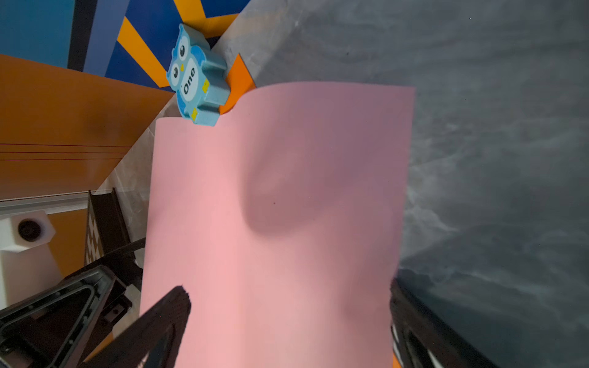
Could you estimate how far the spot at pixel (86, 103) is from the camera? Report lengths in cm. 24.0 centimeters
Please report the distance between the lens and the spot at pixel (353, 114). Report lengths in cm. 10.5 centimeters
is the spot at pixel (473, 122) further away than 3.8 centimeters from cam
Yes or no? yes
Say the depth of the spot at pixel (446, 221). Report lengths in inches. 3.3 inches
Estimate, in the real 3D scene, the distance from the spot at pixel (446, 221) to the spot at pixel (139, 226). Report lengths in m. 0.404 meters
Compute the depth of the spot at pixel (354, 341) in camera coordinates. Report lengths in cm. 11.1 centimeters
